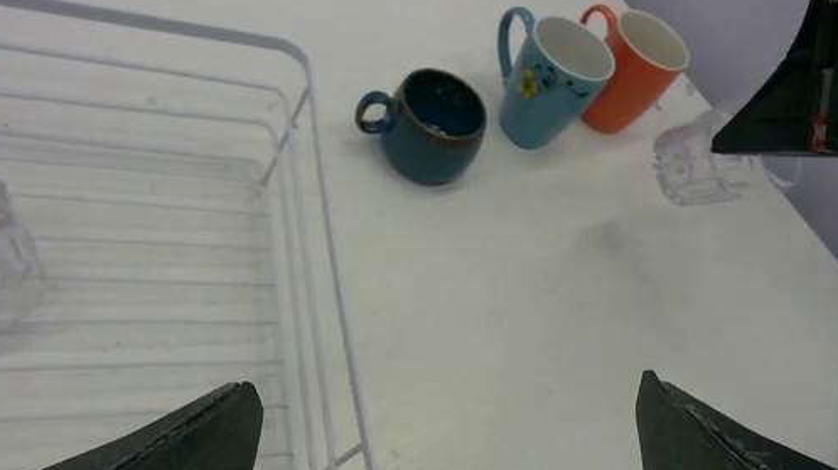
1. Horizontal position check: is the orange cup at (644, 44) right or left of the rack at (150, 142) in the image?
Right
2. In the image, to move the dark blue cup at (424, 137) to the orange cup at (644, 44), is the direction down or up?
Up
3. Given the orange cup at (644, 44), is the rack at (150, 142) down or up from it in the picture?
Down
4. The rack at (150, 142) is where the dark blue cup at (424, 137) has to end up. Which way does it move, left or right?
Left
